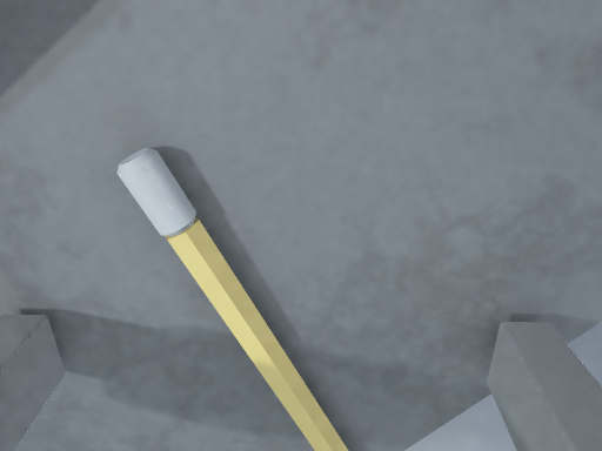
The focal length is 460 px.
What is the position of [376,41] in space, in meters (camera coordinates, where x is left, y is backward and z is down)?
(-0.011, -0.068, -0.027)

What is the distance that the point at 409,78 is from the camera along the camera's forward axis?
7.1cm

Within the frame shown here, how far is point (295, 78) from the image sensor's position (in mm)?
71

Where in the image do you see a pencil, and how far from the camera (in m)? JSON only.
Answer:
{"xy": [223, 290], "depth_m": 0.083}

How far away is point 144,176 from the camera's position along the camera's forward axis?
72 mm

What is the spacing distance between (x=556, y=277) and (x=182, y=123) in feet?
0.24

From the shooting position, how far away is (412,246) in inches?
3.35

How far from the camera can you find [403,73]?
0.230ft

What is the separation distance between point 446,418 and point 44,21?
4.38 inches

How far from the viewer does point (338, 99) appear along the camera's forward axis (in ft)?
0.24

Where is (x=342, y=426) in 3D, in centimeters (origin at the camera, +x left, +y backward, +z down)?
(-1.0, -11.0, 4.8)

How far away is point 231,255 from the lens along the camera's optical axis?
0.09m

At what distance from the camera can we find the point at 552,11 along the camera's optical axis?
66 mm
